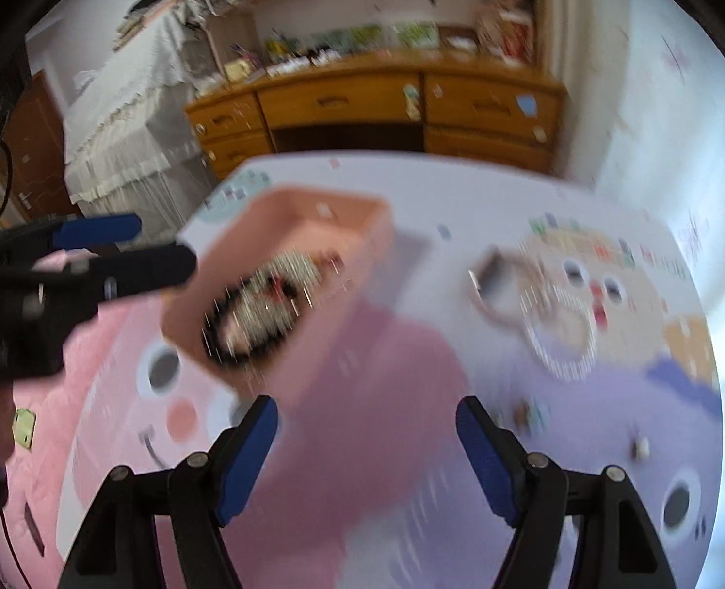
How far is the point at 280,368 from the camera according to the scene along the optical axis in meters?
0.154

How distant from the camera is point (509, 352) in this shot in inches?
7.32

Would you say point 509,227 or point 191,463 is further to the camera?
point 509,227

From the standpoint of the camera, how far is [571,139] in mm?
475

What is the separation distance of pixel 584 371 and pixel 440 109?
686 mm

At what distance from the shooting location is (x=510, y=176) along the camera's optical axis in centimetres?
31.1

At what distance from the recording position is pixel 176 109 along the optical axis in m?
0.824

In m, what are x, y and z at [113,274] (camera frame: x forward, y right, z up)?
(0.070, -0.079, 0.008)

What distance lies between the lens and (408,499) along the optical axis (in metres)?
0.140

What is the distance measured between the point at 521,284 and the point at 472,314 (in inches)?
2.18

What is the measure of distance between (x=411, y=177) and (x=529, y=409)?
272 millimetres

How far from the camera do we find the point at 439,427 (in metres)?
0.164

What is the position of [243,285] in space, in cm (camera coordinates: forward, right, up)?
(23.7, -10.1, 0.9)

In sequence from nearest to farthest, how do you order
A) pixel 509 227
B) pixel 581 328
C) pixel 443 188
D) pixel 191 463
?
pixel 191 463
pixel 581 328
pixel 509 227
pixel 443 188

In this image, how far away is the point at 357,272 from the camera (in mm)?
207

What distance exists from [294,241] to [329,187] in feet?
0.318

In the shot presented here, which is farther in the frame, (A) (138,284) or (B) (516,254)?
(B) (516,254)

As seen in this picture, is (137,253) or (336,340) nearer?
(137,253)

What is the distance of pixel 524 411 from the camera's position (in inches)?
6.28

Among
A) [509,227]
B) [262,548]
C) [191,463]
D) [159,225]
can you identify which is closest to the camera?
[191,463]

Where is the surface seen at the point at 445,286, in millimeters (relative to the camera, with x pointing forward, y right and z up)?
(227, 65, 7)

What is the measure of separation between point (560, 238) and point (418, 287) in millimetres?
160

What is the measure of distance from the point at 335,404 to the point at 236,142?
1014 mm
